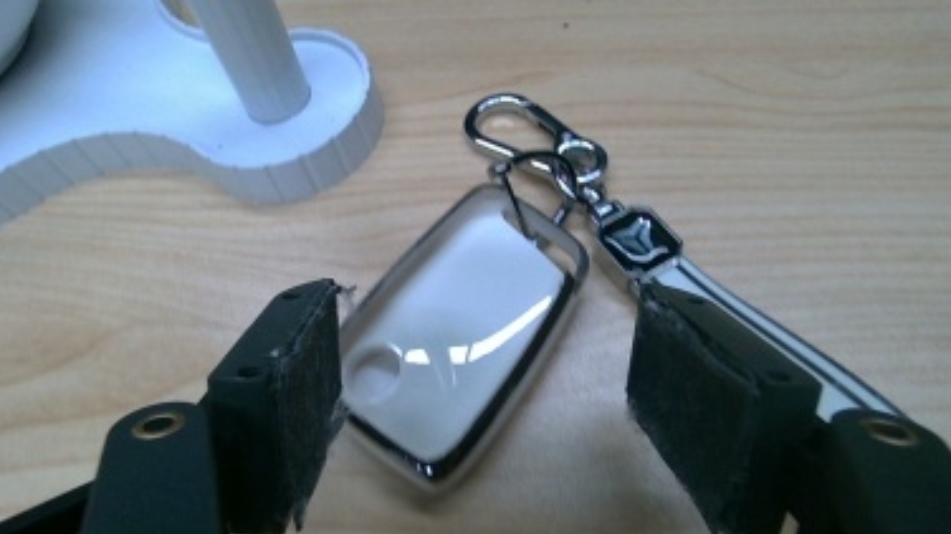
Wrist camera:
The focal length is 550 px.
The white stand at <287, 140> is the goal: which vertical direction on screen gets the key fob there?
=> Up
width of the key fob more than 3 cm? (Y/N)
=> Y
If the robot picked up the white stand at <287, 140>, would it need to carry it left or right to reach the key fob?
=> Right
